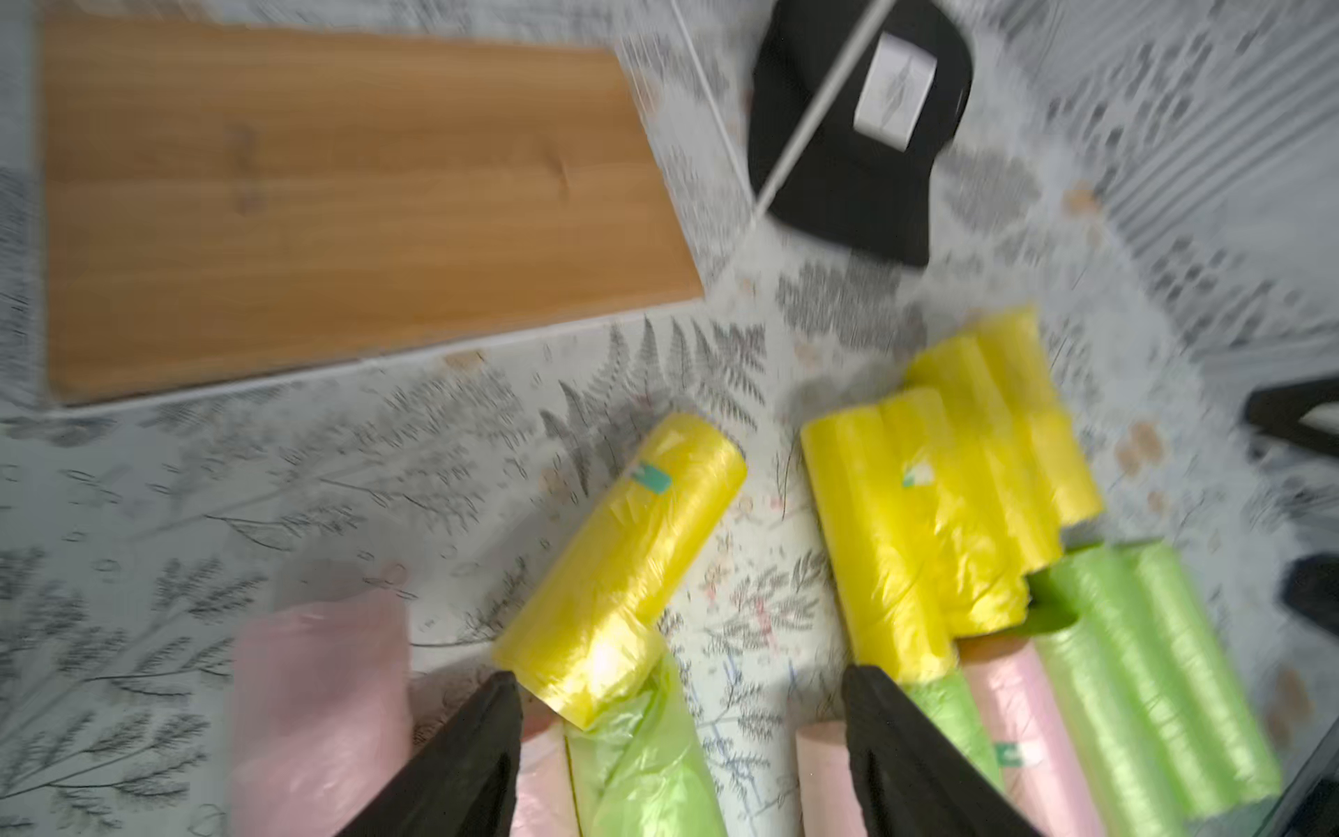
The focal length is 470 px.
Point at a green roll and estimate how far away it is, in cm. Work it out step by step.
Position in the image: (637, 761)
Endpoints: (572, 776), (698, 742)
Size in pixels = √((698 - 572)² + (776 - 742)²) = 131 px
Physical size ≈ 4.9 cm
Distance = focal length × physical size / size in pixels = 470 × 4.9 / 131 = 17.6 cm
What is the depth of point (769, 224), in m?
0.345
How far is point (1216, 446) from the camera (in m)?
0.438
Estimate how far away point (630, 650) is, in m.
0.186
